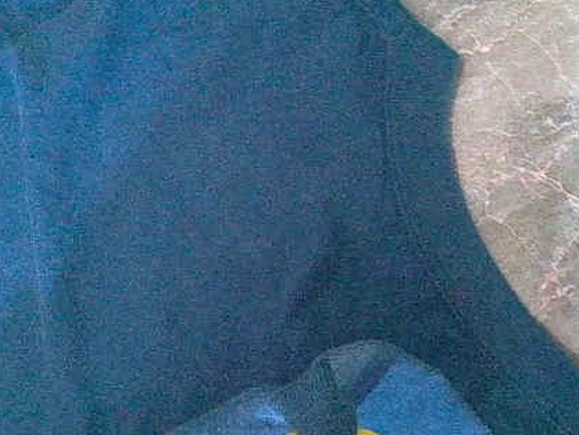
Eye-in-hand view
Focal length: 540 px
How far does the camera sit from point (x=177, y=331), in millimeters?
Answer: ~279 mm.
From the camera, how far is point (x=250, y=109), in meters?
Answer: ~0.243 m.
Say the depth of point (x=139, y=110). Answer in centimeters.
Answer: ~26.8 cm.
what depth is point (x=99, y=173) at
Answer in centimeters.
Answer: ~28.5 cm.
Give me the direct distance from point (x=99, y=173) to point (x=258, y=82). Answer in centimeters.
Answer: ~10.1 cm.
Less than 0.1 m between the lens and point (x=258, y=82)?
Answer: No.
